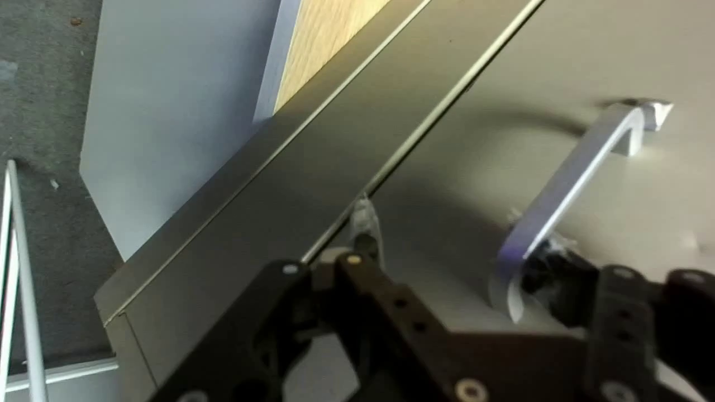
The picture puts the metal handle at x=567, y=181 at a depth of 143 mm.
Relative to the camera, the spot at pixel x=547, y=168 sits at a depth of 189 mm.
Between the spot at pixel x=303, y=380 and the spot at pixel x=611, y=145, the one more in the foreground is the spot at pixel x=611, y=145.
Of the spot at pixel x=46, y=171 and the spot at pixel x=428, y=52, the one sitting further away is the spot at pixel x=46, y=171.
